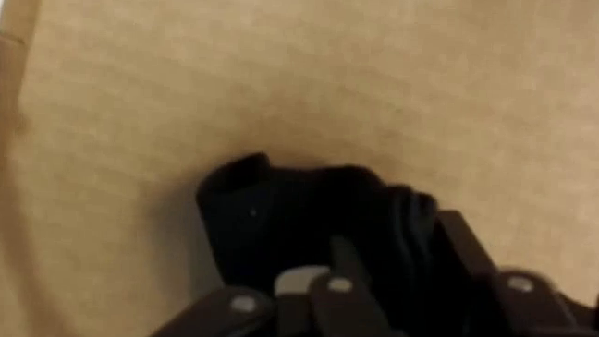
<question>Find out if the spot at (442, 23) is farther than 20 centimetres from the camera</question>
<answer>Nope.</answer>
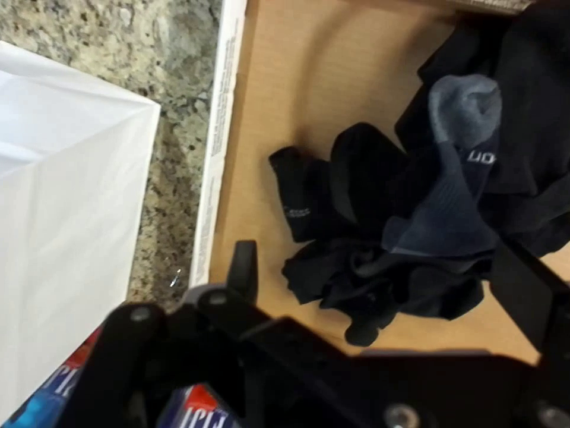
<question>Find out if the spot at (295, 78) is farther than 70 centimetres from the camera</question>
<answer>Nope.</answer>
